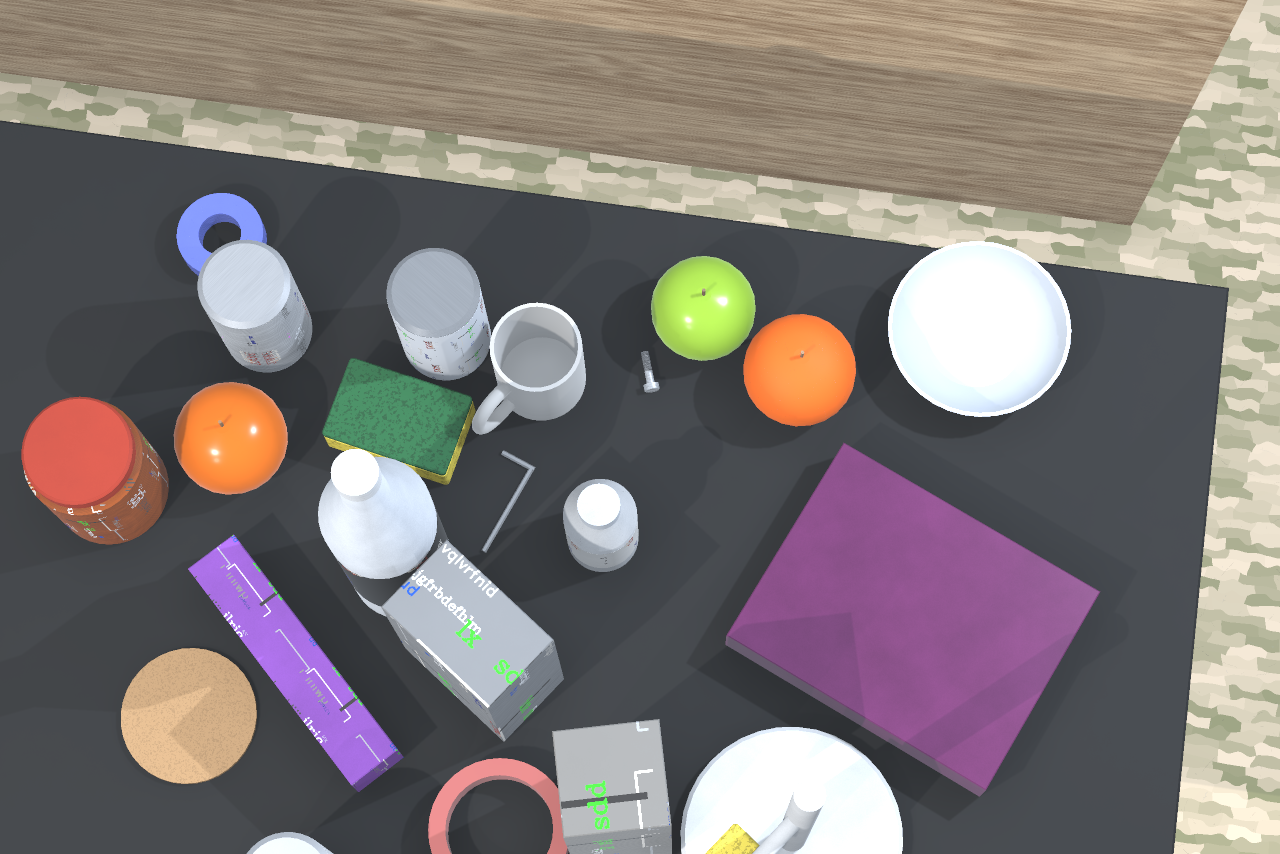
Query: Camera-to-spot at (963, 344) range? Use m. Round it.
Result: around 2.0 meters
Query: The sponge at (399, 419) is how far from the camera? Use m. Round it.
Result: around 1.9 meters
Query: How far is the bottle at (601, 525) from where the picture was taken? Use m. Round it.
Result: around 1.8 meters
